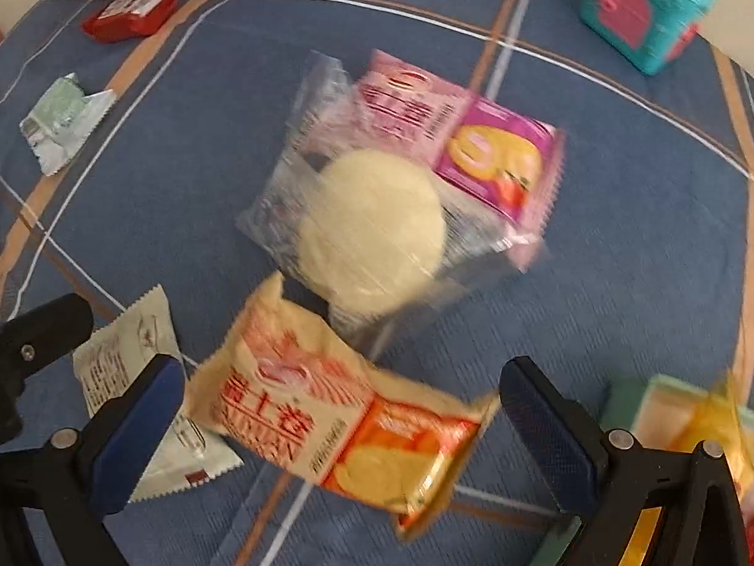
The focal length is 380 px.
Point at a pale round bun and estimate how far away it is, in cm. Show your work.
Location: (371, 245)
Endpoints: (345, 311), (403, 159)
Apparent size = √((403 - 345)² + (311 - 159)²) = 163 px
True size ≈ 5.4 cm
Distance = focal length · true size / apparent size = 380 · 5.4 / 163 = 12.6 cm
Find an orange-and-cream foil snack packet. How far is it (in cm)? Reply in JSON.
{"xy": [374, 436], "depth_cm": 10.3}
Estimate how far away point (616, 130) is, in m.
0.16
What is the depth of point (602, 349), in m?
0.13
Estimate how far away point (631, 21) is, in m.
0.16
